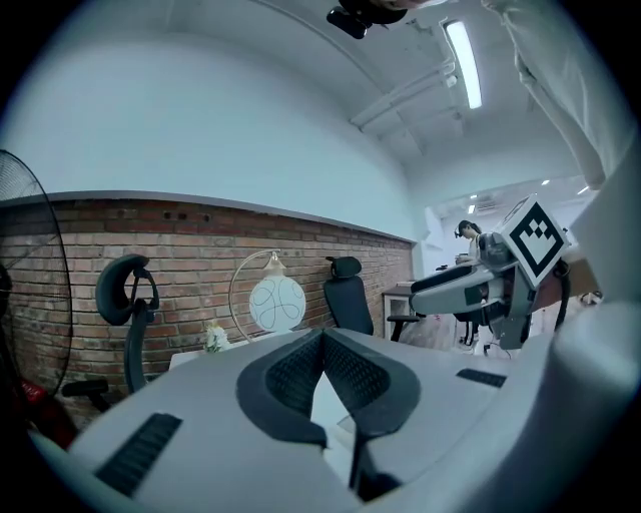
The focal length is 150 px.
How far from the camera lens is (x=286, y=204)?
0.785 m

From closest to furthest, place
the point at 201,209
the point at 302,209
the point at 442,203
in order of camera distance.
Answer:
the point at 201,209
the point at 302,209
the point at 442,203

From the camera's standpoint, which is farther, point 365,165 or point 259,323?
point 365,165

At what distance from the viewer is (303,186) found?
875 millimetres

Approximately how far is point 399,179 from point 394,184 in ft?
1.302

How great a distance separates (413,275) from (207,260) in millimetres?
2954

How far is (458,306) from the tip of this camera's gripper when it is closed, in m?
0.130

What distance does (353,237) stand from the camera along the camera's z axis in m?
1.369

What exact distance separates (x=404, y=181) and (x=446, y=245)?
3.726 metres

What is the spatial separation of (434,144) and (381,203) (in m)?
2.326

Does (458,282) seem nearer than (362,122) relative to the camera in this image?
Yes

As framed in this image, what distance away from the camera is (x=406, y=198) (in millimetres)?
2350

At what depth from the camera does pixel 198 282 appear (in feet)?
1.890

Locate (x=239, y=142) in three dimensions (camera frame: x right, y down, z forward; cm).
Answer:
(-43.0, -58.9, 61.6)

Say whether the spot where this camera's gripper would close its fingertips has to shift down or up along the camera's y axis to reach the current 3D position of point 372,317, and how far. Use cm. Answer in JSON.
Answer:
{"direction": "down", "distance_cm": 58.4}

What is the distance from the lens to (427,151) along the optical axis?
230.6 centimetres

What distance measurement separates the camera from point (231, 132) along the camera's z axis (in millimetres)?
584

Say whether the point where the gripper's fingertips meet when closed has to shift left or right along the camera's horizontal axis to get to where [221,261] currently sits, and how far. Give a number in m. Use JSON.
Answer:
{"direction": "left", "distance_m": 0.501}

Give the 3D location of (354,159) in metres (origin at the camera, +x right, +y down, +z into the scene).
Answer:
(0.307, -0.948, 1.322)

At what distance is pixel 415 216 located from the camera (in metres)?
2.575

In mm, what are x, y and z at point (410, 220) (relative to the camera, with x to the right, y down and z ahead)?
(1473, -594, 2308)

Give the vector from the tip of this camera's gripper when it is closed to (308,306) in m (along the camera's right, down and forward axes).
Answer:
(-0.100, 0.279, 0.859)

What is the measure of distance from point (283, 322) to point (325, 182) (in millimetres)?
975

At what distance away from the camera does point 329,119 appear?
1.147 metres

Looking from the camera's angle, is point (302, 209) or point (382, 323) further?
point (382, 323)

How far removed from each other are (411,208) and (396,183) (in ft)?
2.204

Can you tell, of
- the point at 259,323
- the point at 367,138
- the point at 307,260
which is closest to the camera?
the point at 259,323
